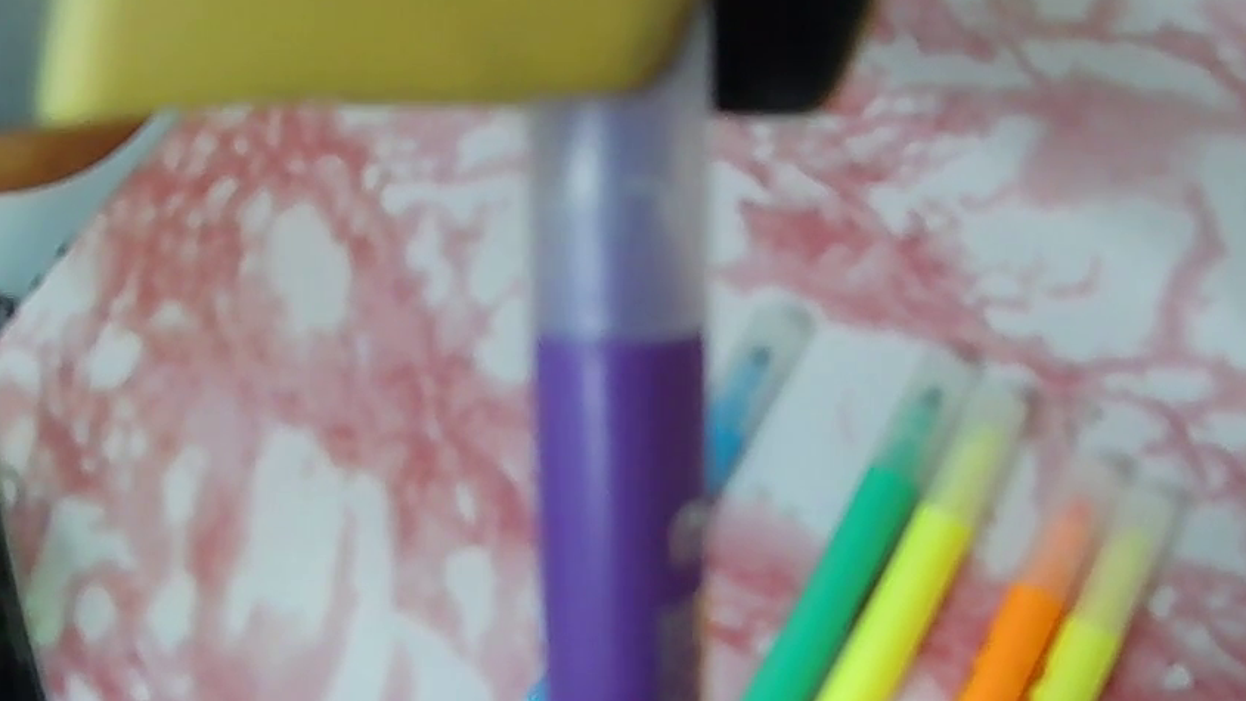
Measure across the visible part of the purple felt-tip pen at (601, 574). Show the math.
Real span ≈ 1.3 cm
Opposite edges: (543, 574), (700, 576)
Apparent span = √((700 − 543)² + (576 − 574)²) = 157 px
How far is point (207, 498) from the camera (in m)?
0.362
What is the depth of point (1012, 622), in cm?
20.9
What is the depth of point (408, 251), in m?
0.373
